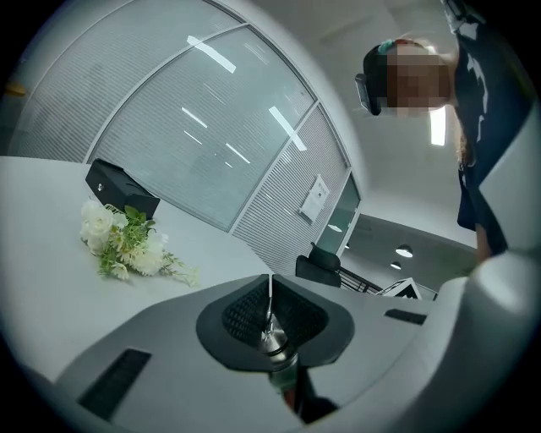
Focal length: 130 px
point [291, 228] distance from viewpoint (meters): 1.29
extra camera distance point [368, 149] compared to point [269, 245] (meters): 0.79
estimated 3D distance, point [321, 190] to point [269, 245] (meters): 0.85
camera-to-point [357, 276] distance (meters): 1.88
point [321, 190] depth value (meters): 1.39
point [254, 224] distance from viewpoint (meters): 1.04
